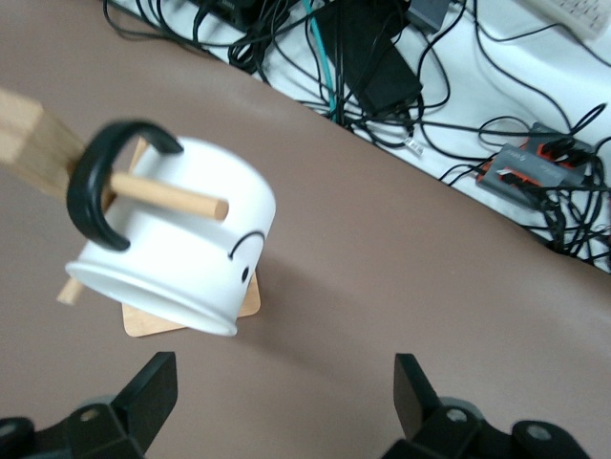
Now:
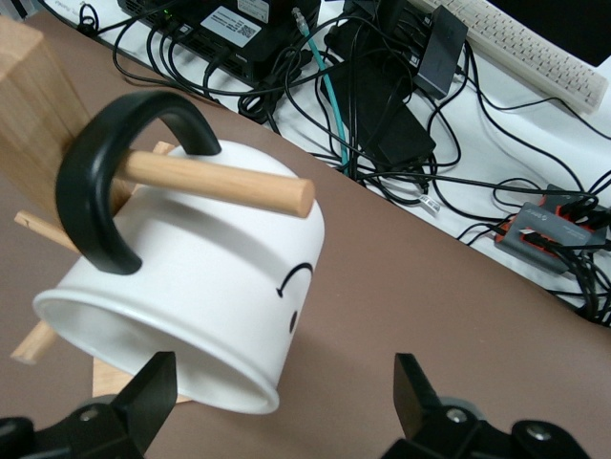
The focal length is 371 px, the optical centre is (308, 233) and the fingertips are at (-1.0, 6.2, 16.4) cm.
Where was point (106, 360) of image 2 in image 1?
[121, 302]
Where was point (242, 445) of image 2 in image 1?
[245, 357]
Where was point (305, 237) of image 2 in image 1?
[253, 211]
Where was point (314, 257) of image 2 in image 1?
[266, 224]
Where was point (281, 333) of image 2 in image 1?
[233, 285]
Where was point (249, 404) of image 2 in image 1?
[221, 330]
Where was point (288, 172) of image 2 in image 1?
[236, 166]
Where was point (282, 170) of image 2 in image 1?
[233, 162]
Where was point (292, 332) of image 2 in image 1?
[245, 282]
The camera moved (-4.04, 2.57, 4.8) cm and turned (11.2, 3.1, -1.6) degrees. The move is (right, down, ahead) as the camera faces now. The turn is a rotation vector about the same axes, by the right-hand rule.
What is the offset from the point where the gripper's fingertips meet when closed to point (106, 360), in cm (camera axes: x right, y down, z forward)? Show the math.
Match in image 1: (121, 302)
Lens distortion: small
Corrected for the turn = (121, 302) rotated by (-11.2, -3.1, 1.6) degrees = (80, 378)
Shift in x = 80 - 106 = -26 px
Pixels from centre = 80 - 308 = -228 px
Depth = (focal length * move right - pixels from centre * move ahead) / shift = (371 * (-4.04) - (-228) * 4.8) / (-26) = (-1498.84 - (-1094.4)) / (-26) = -404.44 / (-26) = 15.6 cm
Right of the camera = (x - centre x) * depth / focal length = (106 - 308) * 15.6 / 371 = -8.5 cm
Down from the camera = (y - centre y) * depth / focal length = (360 - 233) * 15.6 / 371 = 5.3 cm
Offset = (right, down, depth) - fingertips = (-8.5, 5.3, 15.6) - (-1.0, 6.2, 16.4) = (-7.5, -0.9, -0.8) cm
Between the fingers? no
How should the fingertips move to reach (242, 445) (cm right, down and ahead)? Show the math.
Match in image 1: (245, 357)
Lens distortion: small
Corrected for the turn = (245, 357) rotated by (-11.2, -3.1, 1.6) degrees = (212, 444)
Shift in x = 212 - 242 = -30 px
Pixels from centre = 212 - 308 = -96 px
Depth = (focal length * move right - pixels from centre * move ahead) / shift = (371 * (-4.04) - (-96) * 4.8) / (-30) = (-1498.84 - (-460.8)) / (-30) = -1038.04 / (-30) = 34.6 cm
Right of the camera ~ -6.3 cm
Down from the camera ~ 19.9 cm
Offset = (right, down, depth) - fingertips = (-6.3, 19.9, 34.6) - (-1.0, 6.2, 16.4) = (-5.3, 13.7, 18.2) cm
Between the fingers? no
